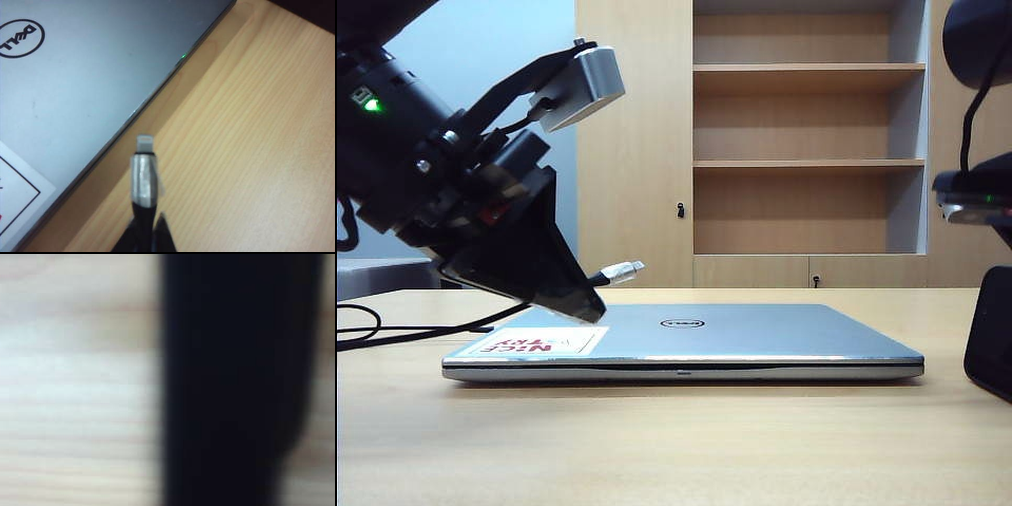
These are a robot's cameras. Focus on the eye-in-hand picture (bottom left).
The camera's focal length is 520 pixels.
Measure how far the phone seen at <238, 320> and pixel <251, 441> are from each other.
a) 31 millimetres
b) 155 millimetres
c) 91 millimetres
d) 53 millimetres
a)
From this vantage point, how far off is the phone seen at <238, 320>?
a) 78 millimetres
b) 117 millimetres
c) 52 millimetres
b)
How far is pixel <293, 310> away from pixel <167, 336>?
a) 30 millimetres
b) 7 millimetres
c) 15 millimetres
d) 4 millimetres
a)
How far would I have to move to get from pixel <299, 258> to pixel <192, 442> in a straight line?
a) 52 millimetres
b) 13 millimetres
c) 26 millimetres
a)
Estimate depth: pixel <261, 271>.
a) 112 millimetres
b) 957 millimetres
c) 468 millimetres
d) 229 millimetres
a)
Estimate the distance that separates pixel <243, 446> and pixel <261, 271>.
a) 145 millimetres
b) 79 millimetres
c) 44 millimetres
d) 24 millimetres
c)
